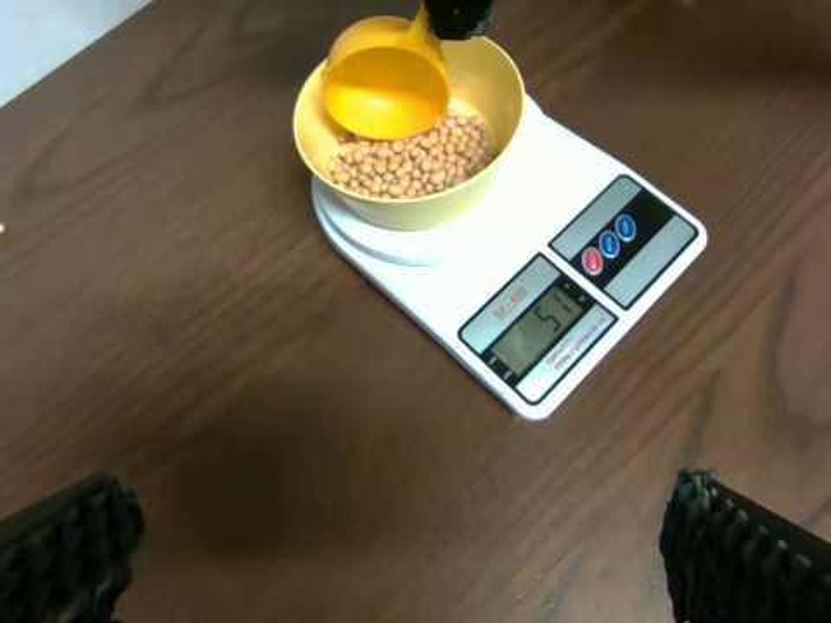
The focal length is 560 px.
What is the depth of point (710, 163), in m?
0.348
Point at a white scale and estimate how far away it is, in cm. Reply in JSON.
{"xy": [527, 282], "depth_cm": 30.3}
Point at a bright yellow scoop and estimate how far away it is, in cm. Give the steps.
Pixel: (388, 94)
Edge pixels: (323, 92), (443, 64)
Apparent size = sqrt((443 - 323)^2 + (92 - 64)^2) = 123 px
Actual size: about 6.4 cm
Distance from the camera = focal length * actual size / apparent size = 560 * 6.4 / 123 = 29.1 cm
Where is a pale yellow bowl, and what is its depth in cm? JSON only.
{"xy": [489, 87], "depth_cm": 30.9}
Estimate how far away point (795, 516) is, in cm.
25.7
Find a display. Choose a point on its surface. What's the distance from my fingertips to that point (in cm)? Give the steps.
Where the fingertips would meet: at (399, 511), depth: about 9.5 cm
Display: at (553, 314), depth: about 29.7 cm
Forward = object depth - fingertip depth = 29.7 - 9.5 = 20.2 cm
Right of the fingertips: about 7.9 cm
Down from the fingertips: about -3.3 cm
Straight-line distance = sqrt(forward^2 + right^2 + down^2) = sqrt(20.2^2 + 7.9^2 + (-3.3)^2) = 21.9 cm
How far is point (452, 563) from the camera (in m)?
0.265
